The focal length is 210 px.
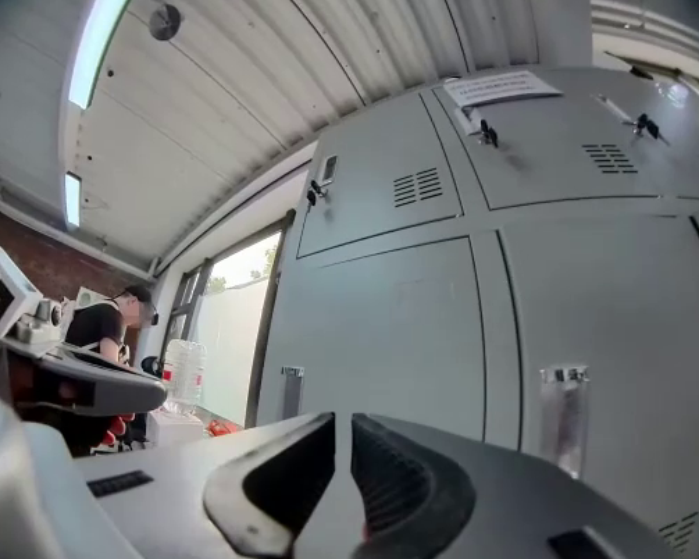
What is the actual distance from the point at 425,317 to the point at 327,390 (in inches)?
5.29

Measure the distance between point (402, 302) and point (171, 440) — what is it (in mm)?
1359

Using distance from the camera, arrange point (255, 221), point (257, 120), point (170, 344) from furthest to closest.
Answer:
1. point (255, 221)
2. point (257, 120)
3. point (170, 344)

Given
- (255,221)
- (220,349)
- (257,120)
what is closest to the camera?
(257,120)

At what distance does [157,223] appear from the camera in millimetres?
2240

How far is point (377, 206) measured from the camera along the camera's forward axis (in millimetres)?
304

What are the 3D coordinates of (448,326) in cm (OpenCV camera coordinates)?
(9.3, 4.2, 18.3)

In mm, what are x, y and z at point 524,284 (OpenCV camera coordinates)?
(161, 0, 163)

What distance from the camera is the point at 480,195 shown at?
22.7 centimetres

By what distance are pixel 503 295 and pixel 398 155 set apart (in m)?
0.29

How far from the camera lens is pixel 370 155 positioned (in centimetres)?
37.6

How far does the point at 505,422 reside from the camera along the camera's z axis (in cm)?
12.2

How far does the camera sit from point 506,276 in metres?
0.17

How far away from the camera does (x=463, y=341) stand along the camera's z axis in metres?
0.17

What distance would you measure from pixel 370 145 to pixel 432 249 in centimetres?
29.3

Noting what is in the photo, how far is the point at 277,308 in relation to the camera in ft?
1.05

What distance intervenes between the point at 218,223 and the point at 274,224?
70.6 centimetres

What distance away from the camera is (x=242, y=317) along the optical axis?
1.71 m

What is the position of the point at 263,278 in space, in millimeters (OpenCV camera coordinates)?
(-754, -16, 1769)

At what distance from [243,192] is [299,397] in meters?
2.04

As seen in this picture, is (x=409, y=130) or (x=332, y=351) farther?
(x=409, y=130)

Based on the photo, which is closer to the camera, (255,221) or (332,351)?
(332,351)

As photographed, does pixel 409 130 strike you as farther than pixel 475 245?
Yes
